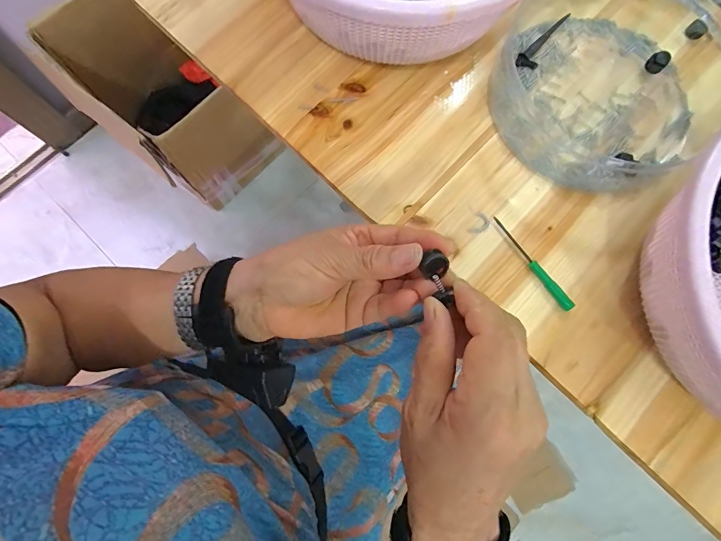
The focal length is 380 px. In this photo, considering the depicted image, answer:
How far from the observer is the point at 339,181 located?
0.346 metres

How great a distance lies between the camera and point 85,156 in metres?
1.188

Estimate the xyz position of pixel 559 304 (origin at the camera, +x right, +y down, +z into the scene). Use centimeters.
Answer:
(16.8, 2.9, 32.0)

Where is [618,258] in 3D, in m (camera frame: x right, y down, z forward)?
(0.227, -0.010, 0.333)

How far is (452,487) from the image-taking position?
0.591 ft

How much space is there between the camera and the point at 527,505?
101.4 cm

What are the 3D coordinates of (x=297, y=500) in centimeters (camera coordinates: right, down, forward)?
(-5.6, 20.5, 33.6)

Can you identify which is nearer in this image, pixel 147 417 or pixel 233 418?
pixel 147 417

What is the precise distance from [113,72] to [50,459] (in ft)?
3.969

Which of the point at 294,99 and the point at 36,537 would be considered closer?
the point at 36,537

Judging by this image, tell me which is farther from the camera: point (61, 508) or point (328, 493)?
point (328, 493)

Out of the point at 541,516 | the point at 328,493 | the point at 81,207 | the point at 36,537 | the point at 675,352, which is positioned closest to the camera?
the point at 36,537

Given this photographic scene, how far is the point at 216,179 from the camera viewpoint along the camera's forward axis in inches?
40.78

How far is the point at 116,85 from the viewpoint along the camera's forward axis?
1.073 m

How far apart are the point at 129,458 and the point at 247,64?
0.346m

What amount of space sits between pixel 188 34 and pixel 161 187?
0.938 meters

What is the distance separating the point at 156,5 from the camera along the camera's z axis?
0.386m

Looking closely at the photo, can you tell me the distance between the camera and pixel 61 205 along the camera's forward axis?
1.161 metres

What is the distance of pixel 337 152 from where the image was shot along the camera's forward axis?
13.80 inches

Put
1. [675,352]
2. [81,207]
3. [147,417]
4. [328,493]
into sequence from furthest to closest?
[81,207] → [328,493] → [675,352] → [147,417]

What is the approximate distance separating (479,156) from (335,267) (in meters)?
0.204

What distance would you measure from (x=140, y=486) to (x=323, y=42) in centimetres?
39.4

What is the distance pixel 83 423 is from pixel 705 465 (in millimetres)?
438
